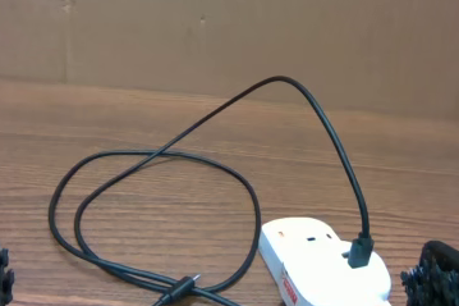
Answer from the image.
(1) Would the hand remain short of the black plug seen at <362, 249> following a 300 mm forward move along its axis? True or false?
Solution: false
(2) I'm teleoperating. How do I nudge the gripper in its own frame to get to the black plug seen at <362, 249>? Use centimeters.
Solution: right 9.2 cm; down 12.2 cm; forward 13.4 cm
